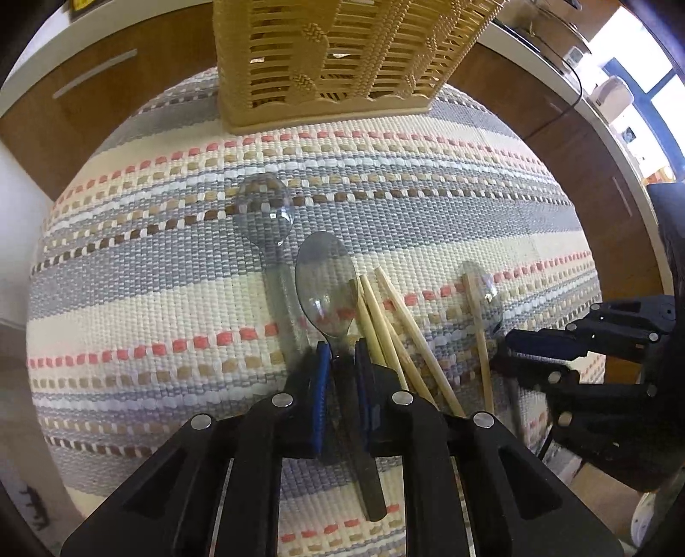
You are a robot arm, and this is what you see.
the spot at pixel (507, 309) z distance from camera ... 16.8 cm
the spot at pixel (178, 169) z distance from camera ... 13.7 cm
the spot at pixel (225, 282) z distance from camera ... 12.9 cm
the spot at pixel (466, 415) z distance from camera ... 14.0 cm
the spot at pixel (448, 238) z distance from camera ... 16.9 cm
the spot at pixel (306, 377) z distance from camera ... 9.4 cm
